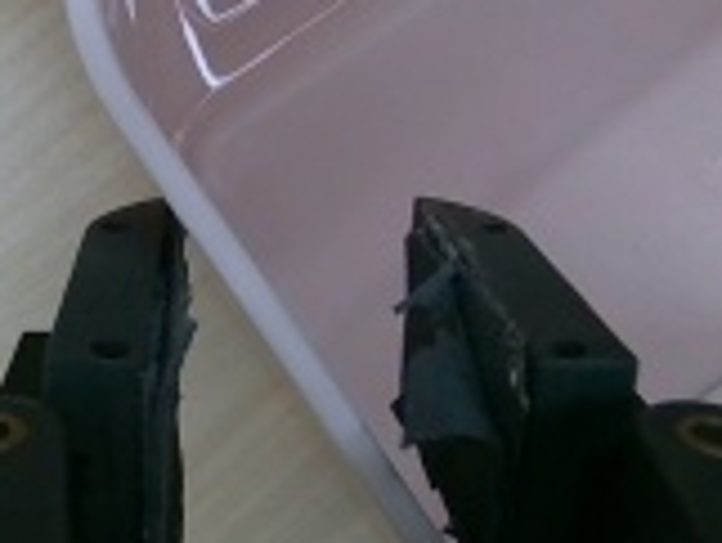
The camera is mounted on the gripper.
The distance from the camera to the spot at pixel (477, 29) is 21.4 cm.
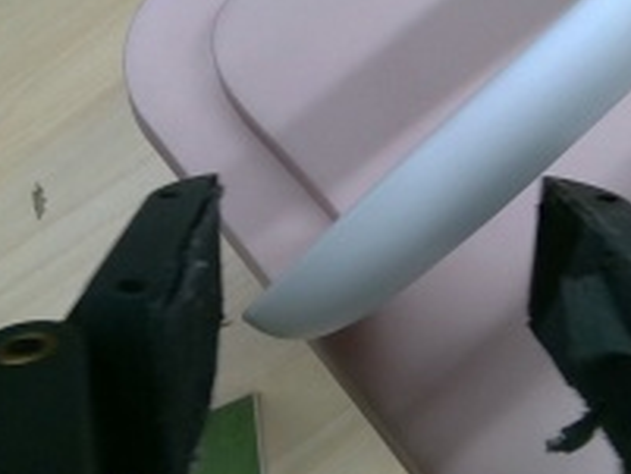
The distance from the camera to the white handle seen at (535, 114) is 7.9 cm.
